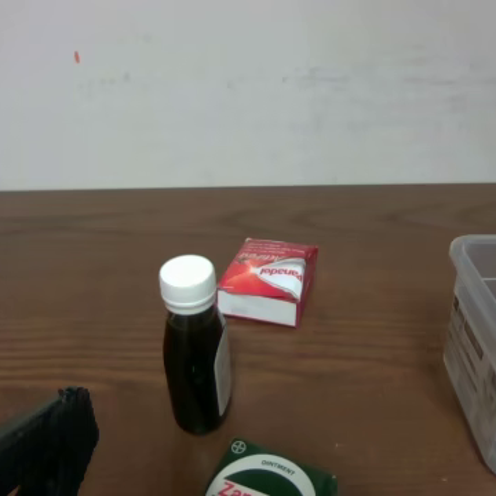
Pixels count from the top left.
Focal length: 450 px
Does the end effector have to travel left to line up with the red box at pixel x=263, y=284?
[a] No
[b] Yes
[b] Yes
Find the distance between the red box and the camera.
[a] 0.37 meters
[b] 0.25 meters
[a] 0.37 meters
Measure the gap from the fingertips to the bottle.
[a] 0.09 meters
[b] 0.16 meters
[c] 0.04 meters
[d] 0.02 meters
[b] 0.16 meters
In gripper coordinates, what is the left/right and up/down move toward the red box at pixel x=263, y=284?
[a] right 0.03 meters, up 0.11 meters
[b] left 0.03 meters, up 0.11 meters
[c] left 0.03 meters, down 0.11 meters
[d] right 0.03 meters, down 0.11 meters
[c] left 0.03 meters, down 0.11 meters
